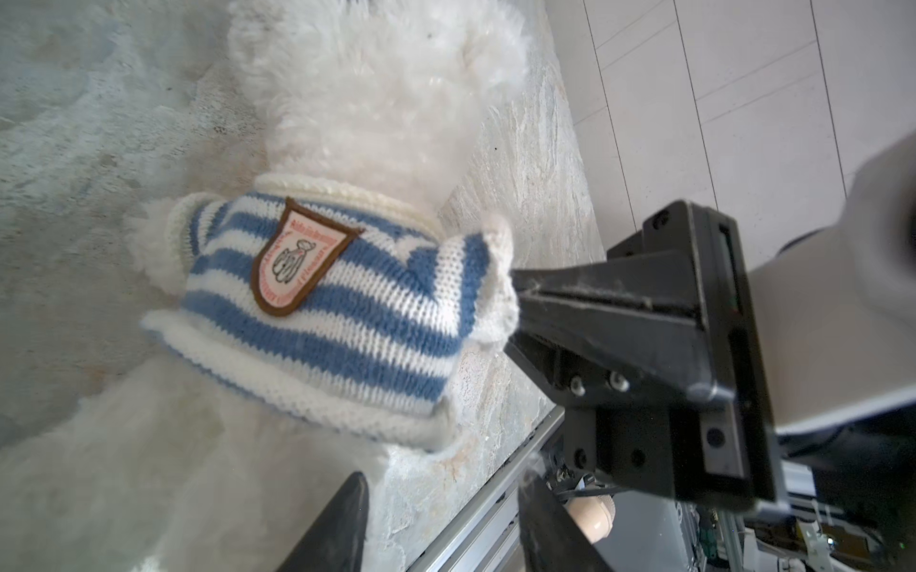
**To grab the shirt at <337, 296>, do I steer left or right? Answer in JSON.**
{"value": "left"}

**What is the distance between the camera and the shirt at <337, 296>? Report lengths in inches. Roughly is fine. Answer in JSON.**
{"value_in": 4}

